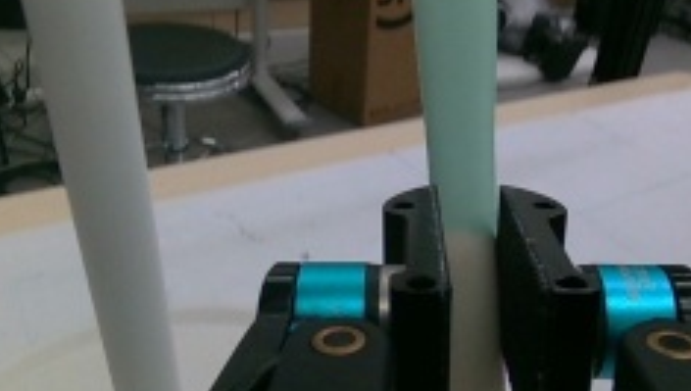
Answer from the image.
Input: Please identify which of the spot at pixel [663, 339] and the spatula located at [454, 39] is nearest the camera.
Output: the spot at pixel [663, 339]
Input: How far is the spot at pixel [333, 39] from me, looking through this camera?
Output: about 192.1 cm
Input: the depth at the spot at pixel [74, 313]?
Output: about 33.0 cm
Input: what is distance of the spot at pixel [24, 245] to the camera
Output: about 37.4 cm
Input: the spot at pixel [369, 30] or the spot at pixel [233, 245] nearer to camera
Output: the spot at pixel [233, 245]
Input: What distance is the spot at pixel [89, 142] from the camera at?
Output: about 14.9 cm
Input: The spatula located at [454, 39] to the spot at pixel [663, 339], how far?
Output: about 5.7 cm
